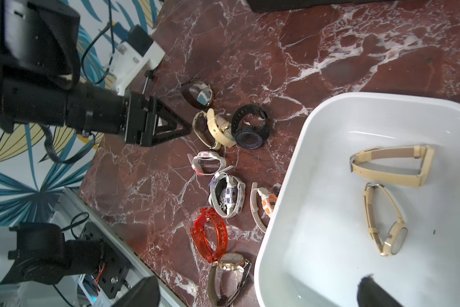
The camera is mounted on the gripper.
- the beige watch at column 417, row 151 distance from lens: 22.5 centimeters.
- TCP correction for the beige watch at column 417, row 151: Right: 17.7 centimeters, up: 0.4 centimeters.
